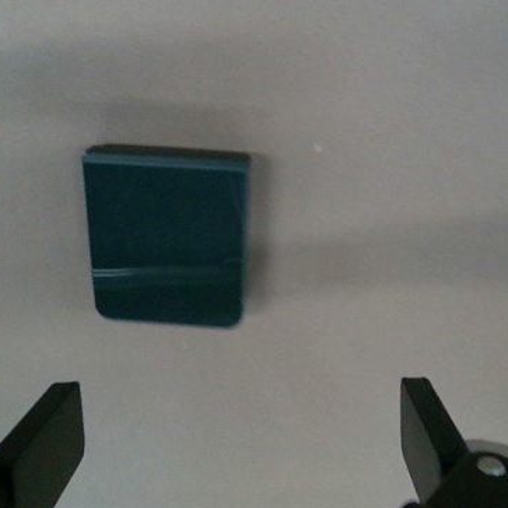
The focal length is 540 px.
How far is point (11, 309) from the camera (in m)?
0.277
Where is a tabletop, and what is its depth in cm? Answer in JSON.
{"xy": [498, 65], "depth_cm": 22.0}
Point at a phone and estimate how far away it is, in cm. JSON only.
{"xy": [170, 235], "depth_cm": 23.8}
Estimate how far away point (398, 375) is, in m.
0.276
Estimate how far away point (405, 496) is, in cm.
30.5
